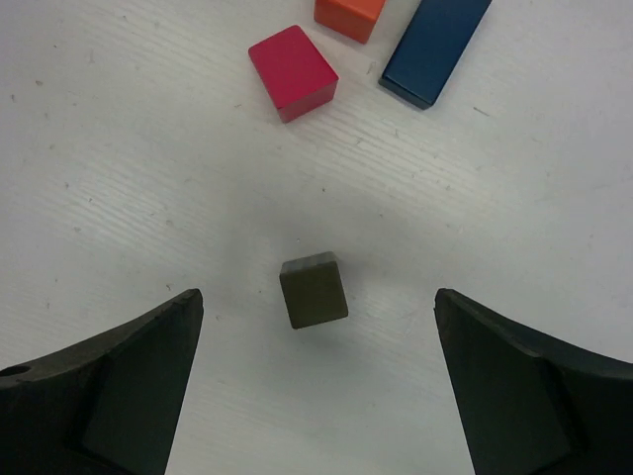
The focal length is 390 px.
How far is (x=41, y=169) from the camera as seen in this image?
200 millimetres

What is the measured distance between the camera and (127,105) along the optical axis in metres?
0.197

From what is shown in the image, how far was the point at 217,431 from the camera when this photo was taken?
0.743ft

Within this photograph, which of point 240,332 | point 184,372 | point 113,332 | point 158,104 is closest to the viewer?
point 113,332

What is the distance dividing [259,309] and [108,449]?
13.3 centimetres

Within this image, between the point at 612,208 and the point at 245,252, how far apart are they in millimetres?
205

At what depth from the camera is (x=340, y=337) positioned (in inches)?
8.71

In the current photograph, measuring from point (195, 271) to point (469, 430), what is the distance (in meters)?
0.154

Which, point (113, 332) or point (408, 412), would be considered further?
point (408, 412)

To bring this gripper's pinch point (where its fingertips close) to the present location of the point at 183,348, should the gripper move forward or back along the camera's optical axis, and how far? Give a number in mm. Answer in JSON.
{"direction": "back", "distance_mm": 20}

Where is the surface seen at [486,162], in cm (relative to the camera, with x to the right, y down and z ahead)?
(8.7, -4.4, 20.8)

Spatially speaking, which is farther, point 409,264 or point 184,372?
point 409,264

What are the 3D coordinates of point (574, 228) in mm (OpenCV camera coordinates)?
(140, -9, 216)

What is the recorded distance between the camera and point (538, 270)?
21.9 centimetres

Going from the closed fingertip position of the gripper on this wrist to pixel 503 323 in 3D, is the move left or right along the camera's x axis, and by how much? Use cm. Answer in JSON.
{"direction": "right", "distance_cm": 5.0}

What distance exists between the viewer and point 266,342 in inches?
8.66

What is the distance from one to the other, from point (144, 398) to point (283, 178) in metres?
0.131

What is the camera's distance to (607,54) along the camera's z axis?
202 mm

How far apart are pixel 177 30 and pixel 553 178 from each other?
21.2 cm

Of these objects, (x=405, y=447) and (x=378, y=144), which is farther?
(x=405, y=447)

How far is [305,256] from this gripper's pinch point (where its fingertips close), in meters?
0.065

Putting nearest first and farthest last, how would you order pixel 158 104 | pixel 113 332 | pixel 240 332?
pixel 113 332
pixel 158 104
pixel 240 332

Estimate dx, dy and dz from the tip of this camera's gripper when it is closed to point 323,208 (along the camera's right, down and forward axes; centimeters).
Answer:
(0.1, -3.7, 6.0)

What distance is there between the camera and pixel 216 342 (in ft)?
0.718

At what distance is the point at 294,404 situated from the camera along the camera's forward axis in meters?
0.226

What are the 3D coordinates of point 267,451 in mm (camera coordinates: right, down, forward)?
(-34, 124, 230)

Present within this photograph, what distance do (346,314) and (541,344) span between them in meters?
0.108
